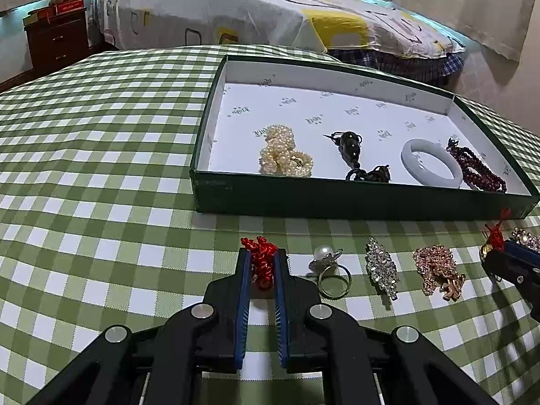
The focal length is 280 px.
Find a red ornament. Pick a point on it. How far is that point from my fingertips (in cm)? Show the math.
Where the fingertips would meet: pixel (262, 261), depth ~ 13.1 cm
Red ornament: pixel (260, 259), depth ~ 12.8 cm
Forward = object depth - fingertip depth = 12.8 - 13.1 = -0.3 cm
Right of the fingertips ~ -0.1 cm
Down from the fingertips ~ -0.2 cm
Straight-line distance = sqrt(forward**2 + right**2 + down**2) = sqrt((-0.3)**2 + (-0.1)**2 + (-0.2)**2) = 0.4 cm
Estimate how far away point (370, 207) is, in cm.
17.3
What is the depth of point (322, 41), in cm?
51.6
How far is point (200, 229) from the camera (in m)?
0.17
